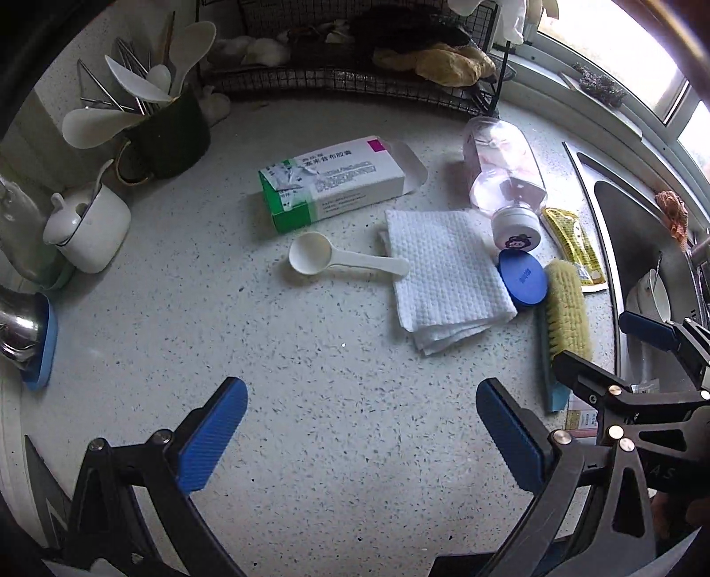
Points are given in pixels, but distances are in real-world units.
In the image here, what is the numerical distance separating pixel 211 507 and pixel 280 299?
164 mm

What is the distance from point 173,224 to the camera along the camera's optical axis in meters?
0.207

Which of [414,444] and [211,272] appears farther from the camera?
[211,272]

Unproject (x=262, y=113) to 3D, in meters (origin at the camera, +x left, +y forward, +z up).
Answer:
(0.122, 0.268, 0.232)

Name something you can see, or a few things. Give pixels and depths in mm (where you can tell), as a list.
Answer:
- brush (566,318): 152 mm
- blue lid (523,278): 169 mm
- opened green-and-white box (329,185): 188 mm
- clear pink bottle (506,178)
- white scoop (341,259): 181 mm
- folded paper towel (444,279): 180 mm

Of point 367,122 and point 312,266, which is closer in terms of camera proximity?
point 312,266

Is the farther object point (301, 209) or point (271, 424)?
point (301, 209)

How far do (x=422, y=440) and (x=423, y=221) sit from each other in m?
0.153

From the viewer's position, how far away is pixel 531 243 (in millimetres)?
169

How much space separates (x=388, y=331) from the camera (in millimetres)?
175

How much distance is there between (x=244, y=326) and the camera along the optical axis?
0.175 metres

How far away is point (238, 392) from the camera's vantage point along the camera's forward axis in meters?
0.100

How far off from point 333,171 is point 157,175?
0.218 meters

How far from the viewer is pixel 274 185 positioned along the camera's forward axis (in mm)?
188

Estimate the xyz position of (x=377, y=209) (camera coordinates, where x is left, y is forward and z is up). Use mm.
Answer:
(-15, 211, 72)

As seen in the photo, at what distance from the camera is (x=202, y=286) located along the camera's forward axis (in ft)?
0.607

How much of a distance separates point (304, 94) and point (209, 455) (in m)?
0.392

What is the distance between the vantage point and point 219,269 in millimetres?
190
